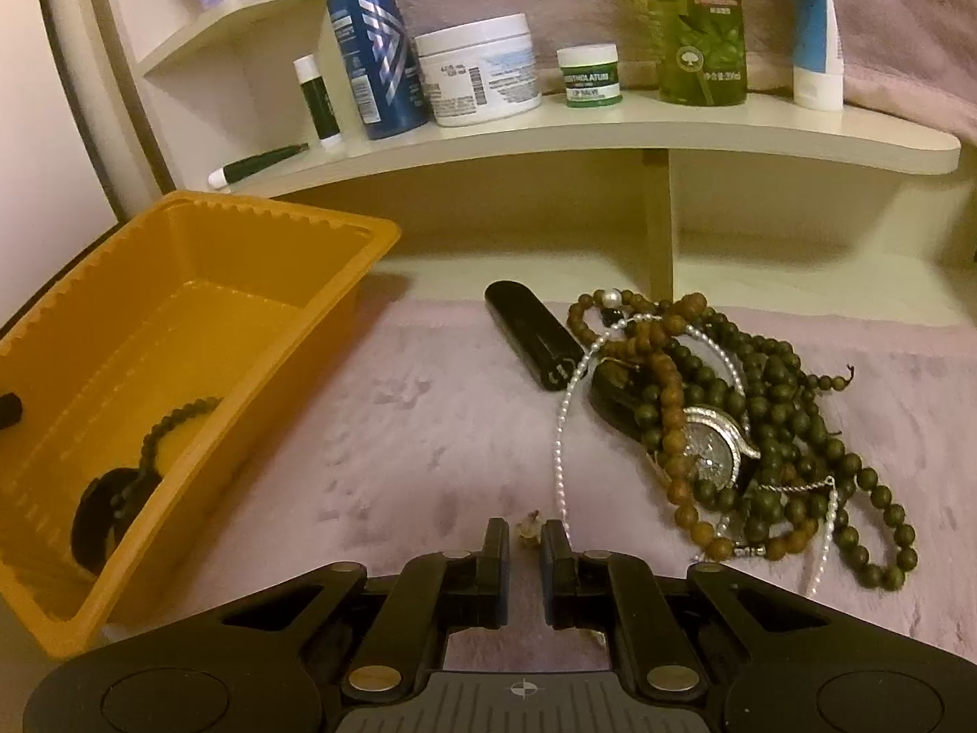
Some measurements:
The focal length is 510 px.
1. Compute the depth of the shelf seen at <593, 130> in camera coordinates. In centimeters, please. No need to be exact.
21cm.
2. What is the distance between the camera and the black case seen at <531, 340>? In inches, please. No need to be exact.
9in.
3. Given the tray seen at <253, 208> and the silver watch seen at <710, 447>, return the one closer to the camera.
The silver watch.
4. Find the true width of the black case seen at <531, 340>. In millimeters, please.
25mm.
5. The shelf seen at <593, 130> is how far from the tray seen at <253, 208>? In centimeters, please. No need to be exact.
22cm.
